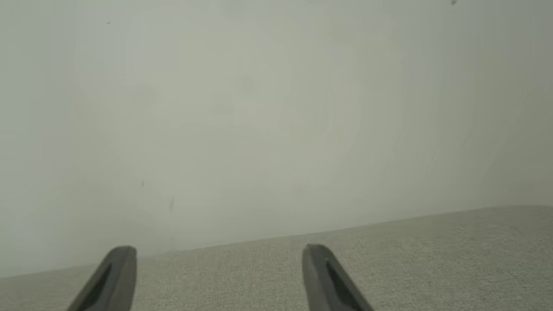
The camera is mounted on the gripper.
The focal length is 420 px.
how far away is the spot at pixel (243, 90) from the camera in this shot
0.508 meters
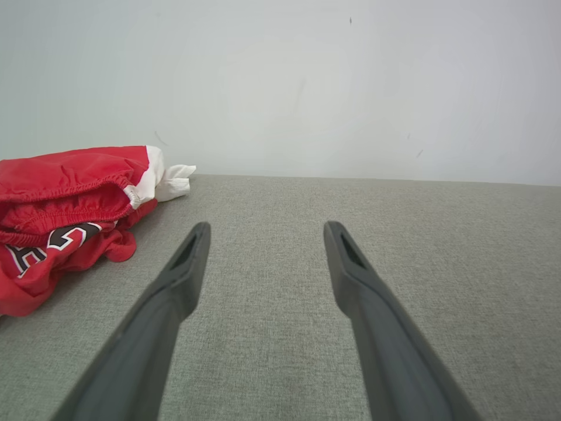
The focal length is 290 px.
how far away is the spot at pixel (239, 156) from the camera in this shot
0.602 meters
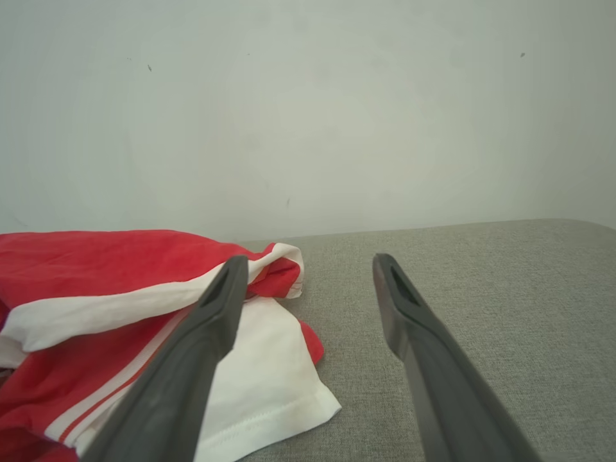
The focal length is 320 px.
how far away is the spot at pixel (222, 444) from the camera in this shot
0.169 meters
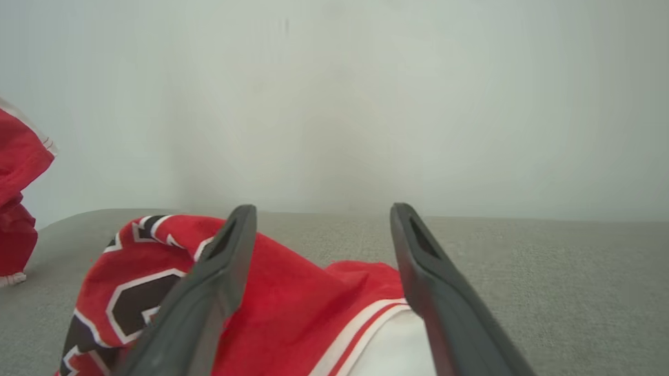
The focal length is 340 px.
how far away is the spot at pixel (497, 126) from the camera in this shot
0.445 meters
